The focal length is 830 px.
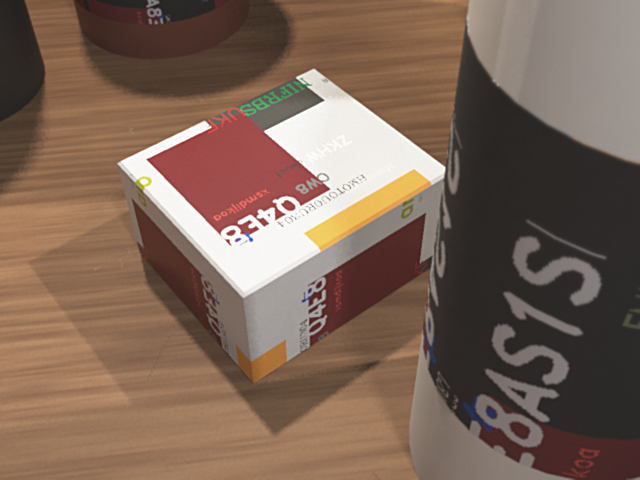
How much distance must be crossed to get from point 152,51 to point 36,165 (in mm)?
65

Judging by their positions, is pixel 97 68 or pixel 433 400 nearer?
pixel 433 400

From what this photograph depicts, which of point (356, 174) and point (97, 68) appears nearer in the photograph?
point (356, 174)

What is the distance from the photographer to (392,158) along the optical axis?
8.46 inches

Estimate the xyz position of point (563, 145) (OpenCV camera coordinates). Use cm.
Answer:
(3.0, -1.2, 10.2)

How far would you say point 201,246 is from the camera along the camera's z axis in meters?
0.195

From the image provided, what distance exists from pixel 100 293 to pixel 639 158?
0.169 meters

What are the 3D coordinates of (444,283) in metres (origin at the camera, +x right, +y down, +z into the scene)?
(0.022, 0.008, 0.145)

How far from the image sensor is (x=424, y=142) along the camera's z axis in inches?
10.81

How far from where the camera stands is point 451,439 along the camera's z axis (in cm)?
16.6

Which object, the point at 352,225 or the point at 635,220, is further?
the point at 352,225

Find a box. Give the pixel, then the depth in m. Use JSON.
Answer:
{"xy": [284, 217], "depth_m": 0.201}

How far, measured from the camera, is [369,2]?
332 millimetres

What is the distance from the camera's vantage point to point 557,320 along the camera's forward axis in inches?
4.81

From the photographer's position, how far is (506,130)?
109 mm

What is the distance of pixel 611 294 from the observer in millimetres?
114

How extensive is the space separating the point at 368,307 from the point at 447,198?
0.308 feet

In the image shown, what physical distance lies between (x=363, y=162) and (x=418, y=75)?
0.097 metres
